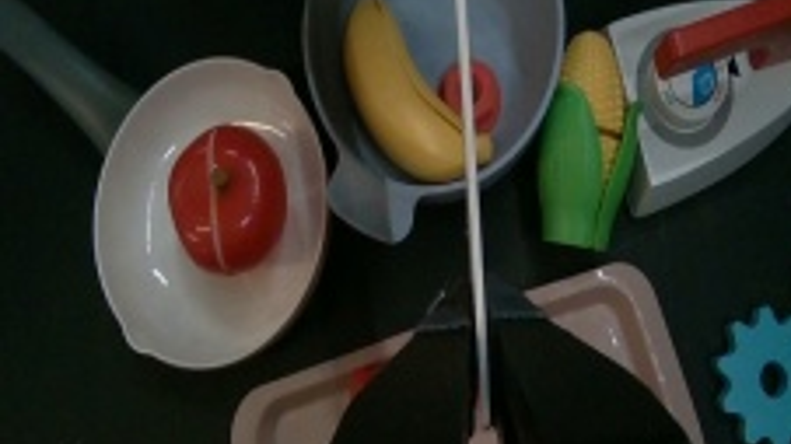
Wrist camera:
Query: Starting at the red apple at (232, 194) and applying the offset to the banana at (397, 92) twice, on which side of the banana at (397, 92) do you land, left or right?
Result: right
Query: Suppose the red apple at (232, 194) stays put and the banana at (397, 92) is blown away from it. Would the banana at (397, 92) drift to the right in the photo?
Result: yes
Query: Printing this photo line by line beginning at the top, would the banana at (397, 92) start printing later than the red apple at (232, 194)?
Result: no
